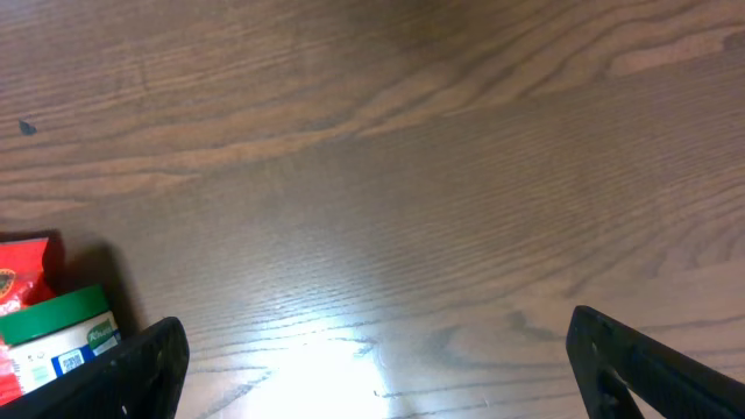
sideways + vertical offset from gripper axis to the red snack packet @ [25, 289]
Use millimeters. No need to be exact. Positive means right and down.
[-282, 116]
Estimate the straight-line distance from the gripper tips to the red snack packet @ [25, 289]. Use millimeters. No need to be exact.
352
